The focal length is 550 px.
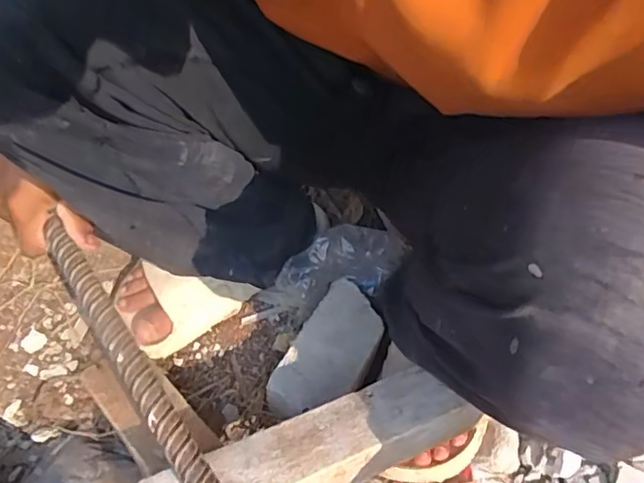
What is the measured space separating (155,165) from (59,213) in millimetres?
184

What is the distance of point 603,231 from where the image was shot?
7.35 inches

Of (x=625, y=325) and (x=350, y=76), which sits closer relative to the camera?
(x=625, y=325)

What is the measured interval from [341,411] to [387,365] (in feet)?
0.41

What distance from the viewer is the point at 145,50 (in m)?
0.31

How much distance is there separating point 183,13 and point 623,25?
0.24 m

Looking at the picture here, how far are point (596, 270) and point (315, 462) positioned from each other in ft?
0.98

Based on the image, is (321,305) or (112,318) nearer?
(112,318)

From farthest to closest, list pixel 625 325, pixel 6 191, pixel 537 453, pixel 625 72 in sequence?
pixel 537 453 > pixel 6 191 > pixel 625 72 > pixel 625 325

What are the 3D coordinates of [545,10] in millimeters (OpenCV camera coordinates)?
(78, -81, 193)

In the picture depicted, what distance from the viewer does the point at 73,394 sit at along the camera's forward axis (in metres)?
0.59

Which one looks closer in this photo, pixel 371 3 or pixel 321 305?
pixel 371 3

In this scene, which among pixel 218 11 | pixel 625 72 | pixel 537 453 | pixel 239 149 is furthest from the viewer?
pixel 537 453

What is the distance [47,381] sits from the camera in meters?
0.60

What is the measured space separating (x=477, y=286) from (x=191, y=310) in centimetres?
44.7

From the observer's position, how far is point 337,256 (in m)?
0.60

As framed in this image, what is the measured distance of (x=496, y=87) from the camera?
22.7 centimetres

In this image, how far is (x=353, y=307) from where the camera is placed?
23.58 inches

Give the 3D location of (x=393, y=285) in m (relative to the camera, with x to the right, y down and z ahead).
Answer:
(0.075, 0.046, 0.584)

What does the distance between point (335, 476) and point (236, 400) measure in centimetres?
19.9

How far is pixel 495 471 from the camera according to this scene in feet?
1.77

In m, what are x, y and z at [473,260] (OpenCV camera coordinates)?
(0.065, 0.008, 0.236)

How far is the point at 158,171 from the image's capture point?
1.257 ft
